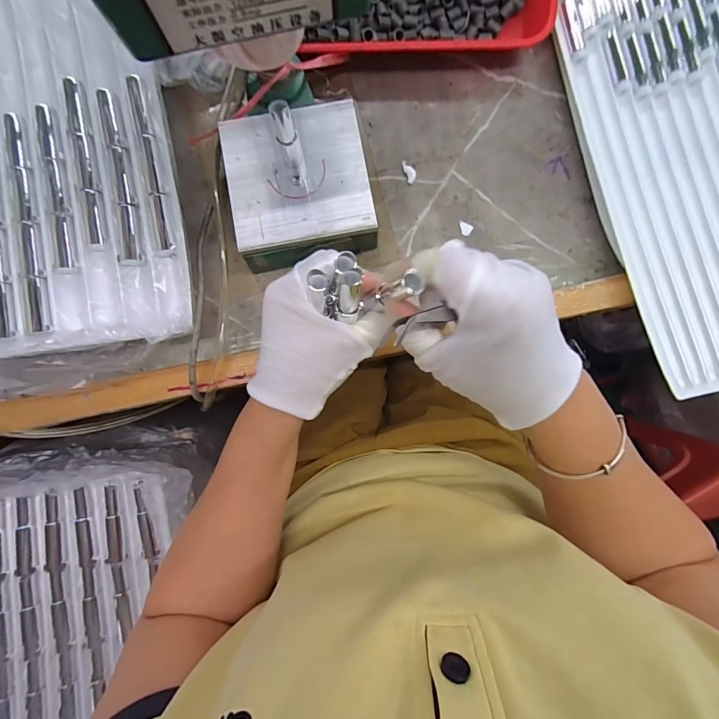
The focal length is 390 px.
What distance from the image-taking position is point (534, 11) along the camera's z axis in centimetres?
37.3

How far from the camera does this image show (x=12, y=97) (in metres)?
0.340

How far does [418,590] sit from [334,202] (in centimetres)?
29.1

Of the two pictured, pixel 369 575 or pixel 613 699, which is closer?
pixel 613 699

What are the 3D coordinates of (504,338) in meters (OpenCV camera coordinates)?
(0.073, -0.010, 0.193)

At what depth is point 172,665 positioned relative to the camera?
0.255m

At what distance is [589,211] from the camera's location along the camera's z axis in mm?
380

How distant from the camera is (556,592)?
19.7cm

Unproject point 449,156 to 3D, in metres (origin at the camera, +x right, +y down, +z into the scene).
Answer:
(0.090, -0.204, 0.388)

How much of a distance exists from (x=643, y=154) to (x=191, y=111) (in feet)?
1.450

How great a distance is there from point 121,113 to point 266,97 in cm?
12.4

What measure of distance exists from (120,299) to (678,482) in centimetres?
77.6

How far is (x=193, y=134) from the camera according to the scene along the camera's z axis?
38.7cm

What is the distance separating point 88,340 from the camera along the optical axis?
32.7 cm

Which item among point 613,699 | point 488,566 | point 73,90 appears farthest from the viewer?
point 73,90

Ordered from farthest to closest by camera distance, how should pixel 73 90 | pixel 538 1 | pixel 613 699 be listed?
pixel 538 1, pixel 73 90, pixel 613 699

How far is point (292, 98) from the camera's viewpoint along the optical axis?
13.81 inches

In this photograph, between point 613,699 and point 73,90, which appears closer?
point 613,699

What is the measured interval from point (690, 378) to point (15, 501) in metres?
0.655

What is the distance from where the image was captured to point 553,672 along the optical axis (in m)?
0.164

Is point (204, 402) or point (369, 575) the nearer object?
point (369, 575)

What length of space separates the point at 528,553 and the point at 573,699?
0.080m

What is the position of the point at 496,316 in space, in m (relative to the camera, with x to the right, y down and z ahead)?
(0.068, -0.021, 0.190)
